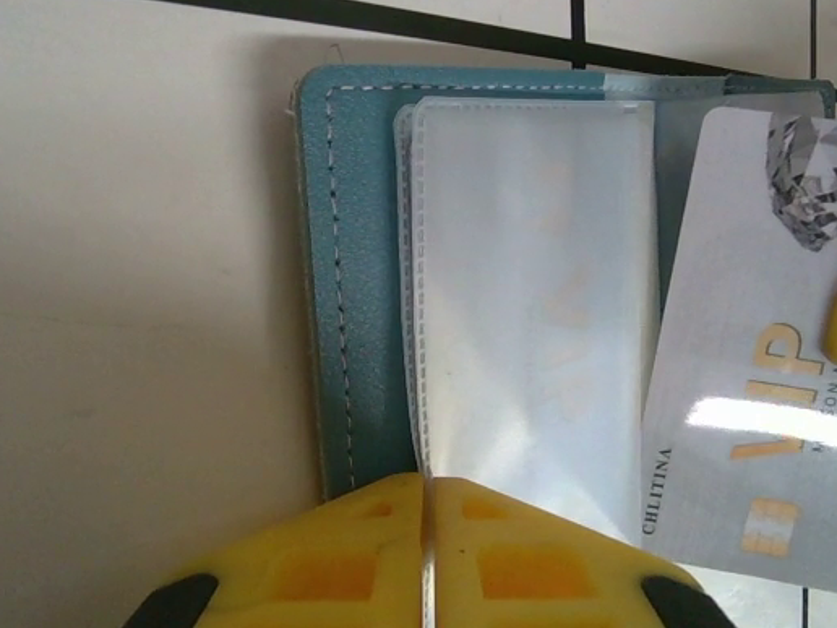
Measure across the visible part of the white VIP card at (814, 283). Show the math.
Real size ≈ 8.5 cm
Edge pixels: (775, 578), (836, 121)
Size in the image = sqrt((836 - 775)^2 + (578 - 121)^2) = 461 px
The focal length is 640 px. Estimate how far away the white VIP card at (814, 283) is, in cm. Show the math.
Distance from the camera = focal length * real size / size in the image = 640 * 8.5 / 461 = 11.8 cm
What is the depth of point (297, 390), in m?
0.088
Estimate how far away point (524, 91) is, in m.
0.097
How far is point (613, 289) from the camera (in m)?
0.115
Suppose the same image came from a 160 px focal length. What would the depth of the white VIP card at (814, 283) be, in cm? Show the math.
Distance from the camera = focal length * real size / size in the image = 160 * 8.5 / 461 = 3.0 cm
